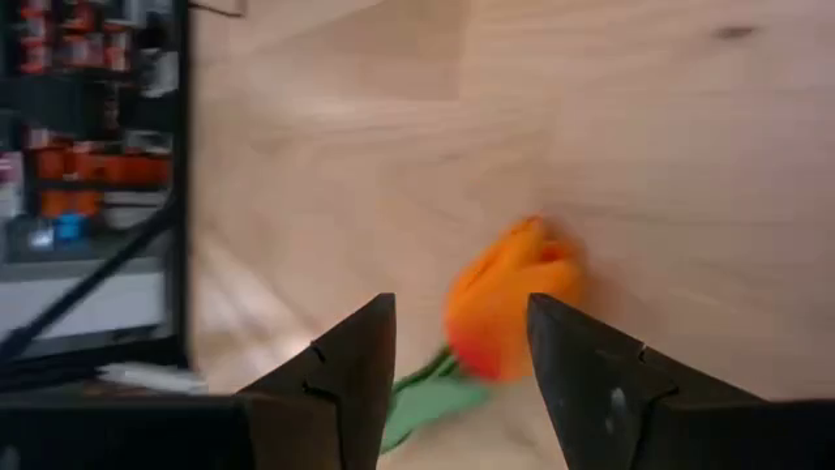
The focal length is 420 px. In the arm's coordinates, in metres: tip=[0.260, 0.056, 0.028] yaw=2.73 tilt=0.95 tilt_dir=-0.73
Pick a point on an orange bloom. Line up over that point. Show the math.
Orange bloom: at (506, 299)
Spot straight below the gripper: (491, 303)
Error right in the picture: about 0.002 m
Error up in the picture: about 0.001 m
Picture right, in the arm's axes = (cos(yaw), sin(yaw)) = (cos(2.73), sin(2.73)) = (-0.916, 0.400)
Picture up, in the arm's axes = (-sin(yaw), cos(yaw)) = (-0.400, -0.916)
Move = error right * picture right + error up * picture up = 0.002 * (-0.916, 0.400) + 0.001 * (-0.400, -0.916) = (-0.002, 0.000) m
Target = tip + move = (0.260, 0.056) + (-0.002, 0.000) = (0.258, 0.056) m
Distance to move = sqrt((-0.002)^2 + 0.000^2) = 0.002 m
Already lined up (within 0.02 m)? 0.002 < 0.02, so yes
